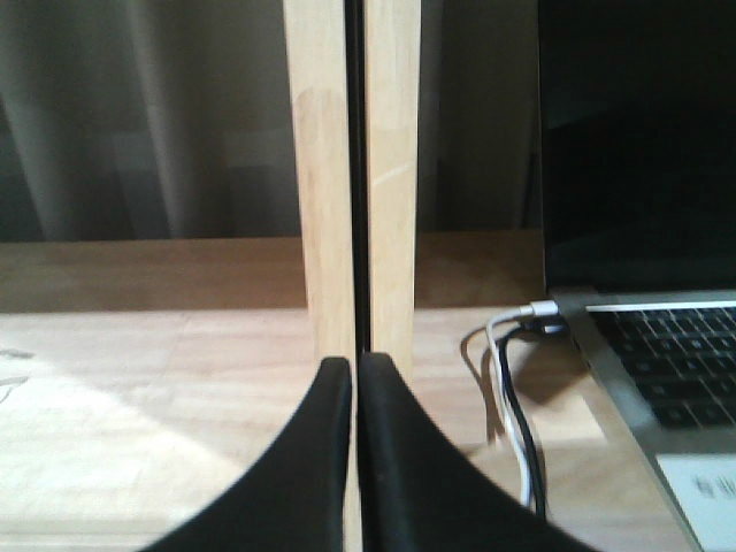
Prompt: Estimate the depth separation of the spot at (384,395) relative to the spot at (228,522).
Response: 3.4 centimetres

Prompt: Which one is less deep in the scene, the spot at (381,350) or the spot at (557,522)?
Response: the spot at (381,350)

Prompt: depth check: the spot at (17,477) beyond the spot at (50,363)?
Response: no

Prompt: So how far away from us is the spot at (654,304) in this picture?
Response: 40.1 centimetres

Prompt: How far do you reckon the spot at (384,395) is from the spot at (17,477)?
Response: 28.6 centimetres

